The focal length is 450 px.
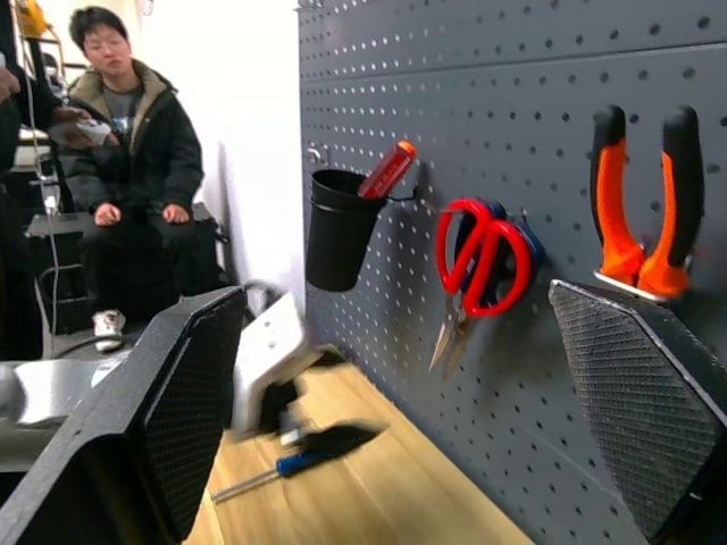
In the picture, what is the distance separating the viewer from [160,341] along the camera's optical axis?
0.231 feet

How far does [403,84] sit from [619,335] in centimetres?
43.0

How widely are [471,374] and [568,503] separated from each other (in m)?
0.133

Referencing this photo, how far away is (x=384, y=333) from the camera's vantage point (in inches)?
23.11

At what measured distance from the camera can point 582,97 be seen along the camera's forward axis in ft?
0.960

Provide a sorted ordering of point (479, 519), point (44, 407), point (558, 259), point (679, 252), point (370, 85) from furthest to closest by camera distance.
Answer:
point (370, 85) > point (479, 519) > point (558, 259) > point (44, 407) > point (679, 252)

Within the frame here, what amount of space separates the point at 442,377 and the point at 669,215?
32.2cm

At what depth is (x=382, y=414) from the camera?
0.557 m

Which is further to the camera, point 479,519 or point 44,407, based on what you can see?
point 479,519

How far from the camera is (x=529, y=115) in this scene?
1.082ft

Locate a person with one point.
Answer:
(125, 170)

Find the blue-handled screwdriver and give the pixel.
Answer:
(299, 463)

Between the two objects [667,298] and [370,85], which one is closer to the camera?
[667,298]

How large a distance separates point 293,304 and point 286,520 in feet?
0.787

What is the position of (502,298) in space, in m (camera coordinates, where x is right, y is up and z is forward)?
(0.114, -0.023, 0.351)

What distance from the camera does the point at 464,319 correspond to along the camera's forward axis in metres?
0.384

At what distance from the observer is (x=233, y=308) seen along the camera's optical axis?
9.3cm

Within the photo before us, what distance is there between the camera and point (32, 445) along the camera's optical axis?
0.864ft

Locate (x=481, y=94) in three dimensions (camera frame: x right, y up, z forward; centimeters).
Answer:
(10.2, 14.4, 36.8)
